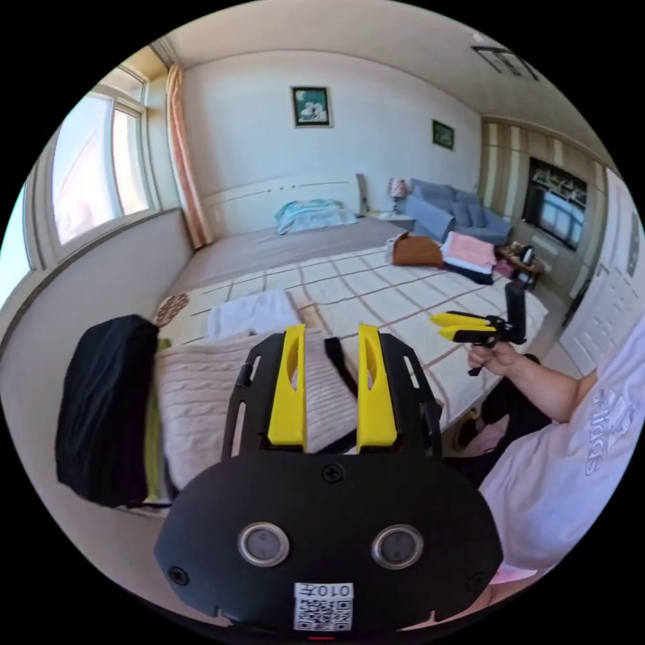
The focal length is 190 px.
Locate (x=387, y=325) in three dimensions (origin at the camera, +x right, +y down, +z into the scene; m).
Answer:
(0.214, -0.014, 0.634)

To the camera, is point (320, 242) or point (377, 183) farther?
point (377, 183)

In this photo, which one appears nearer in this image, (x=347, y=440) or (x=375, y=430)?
(x=375, y=430)

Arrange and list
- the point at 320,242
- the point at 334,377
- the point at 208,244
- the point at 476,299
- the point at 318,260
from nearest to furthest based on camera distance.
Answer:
1. the point at 334,377
2. the point at 476,299
3. the point at 318,260
4. the point at 320,242
5. the point at 208,244

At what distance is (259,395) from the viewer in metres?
0.08

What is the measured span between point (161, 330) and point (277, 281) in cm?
63.3

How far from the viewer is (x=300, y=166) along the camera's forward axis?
1.76m

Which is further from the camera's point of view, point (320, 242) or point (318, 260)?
point (320, 242)

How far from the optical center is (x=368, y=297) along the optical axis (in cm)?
77.4

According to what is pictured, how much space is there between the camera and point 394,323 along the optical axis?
2.086 ft

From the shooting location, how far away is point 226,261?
1289 millimetres

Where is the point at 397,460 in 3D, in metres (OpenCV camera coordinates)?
(0.023, 0.041, 0.048)

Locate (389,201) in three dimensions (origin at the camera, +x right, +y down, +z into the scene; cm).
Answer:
(95.5, -191.6, 235.4)

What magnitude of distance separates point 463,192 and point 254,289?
401.2 centimetres

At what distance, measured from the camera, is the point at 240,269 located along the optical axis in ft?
3.69

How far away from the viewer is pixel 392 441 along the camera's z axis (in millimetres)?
60

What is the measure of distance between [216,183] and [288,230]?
1.12 metres

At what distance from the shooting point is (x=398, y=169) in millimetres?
2061

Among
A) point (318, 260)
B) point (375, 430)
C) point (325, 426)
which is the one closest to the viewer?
point (375, 430)

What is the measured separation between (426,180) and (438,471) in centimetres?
369.7

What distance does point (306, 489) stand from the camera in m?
0.04

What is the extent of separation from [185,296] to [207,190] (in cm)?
165.1

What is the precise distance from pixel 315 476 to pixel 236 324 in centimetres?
57.1
